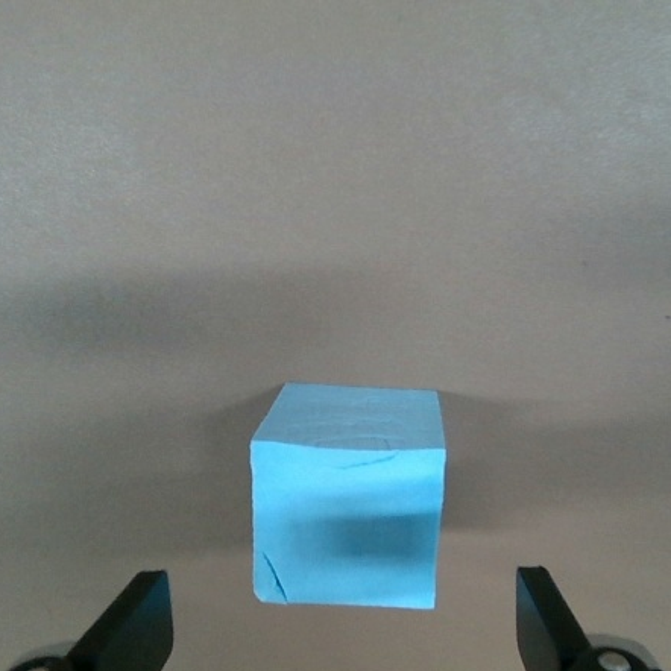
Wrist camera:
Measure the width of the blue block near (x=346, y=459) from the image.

Roughly 0.058 meters.

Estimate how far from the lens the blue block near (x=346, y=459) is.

Roughly 0.178 meters.

